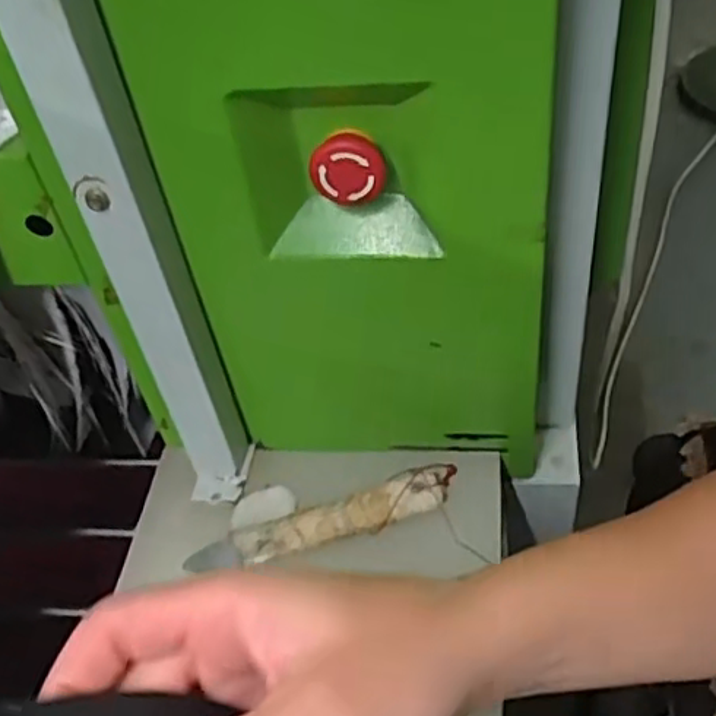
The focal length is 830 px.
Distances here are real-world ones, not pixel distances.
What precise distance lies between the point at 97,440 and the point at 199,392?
0.161 metres

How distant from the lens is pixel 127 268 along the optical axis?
43.6 centimetres

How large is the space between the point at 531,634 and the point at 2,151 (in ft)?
1.128

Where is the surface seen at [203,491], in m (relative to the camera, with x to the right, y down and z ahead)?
(-0.103, 0.090, 0.560)

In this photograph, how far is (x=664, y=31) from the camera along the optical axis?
0.470 m

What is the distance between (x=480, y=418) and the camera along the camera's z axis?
58.7cm

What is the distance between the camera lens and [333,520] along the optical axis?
1.705 feet

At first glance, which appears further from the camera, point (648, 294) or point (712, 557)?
point (648, 294)

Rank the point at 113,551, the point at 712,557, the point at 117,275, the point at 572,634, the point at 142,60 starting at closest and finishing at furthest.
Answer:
the point at 572,634 < the point at 712,557 < the point at 117,275 < the point at 142,60 < the point at 113,551

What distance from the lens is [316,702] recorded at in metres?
0.246

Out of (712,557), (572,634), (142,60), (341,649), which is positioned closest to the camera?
(341,649)

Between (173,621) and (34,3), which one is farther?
(34,3)

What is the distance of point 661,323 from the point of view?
1538 mm

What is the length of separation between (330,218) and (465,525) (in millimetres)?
253

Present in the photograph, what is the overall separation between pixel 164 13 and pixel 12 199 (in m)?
0.131

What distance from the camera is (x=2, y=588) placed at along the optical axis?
0.581 m

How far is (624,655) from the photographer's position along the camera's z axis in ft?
1.073

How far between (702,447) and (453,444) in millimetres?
362

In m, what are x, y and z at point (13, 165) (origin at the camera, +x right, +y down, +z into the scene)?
(-0.175, -0.098, 0.430)

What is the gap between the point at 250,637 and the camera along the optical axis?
0.271 metres

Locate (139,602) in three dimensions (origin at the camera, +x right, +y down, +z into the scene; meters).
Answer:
(-0.072, 0.081, 0.276)

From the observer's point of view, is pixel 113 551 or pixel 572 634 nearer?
pixel 572 634

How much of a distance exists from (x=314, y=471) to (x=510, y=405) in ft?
0.466
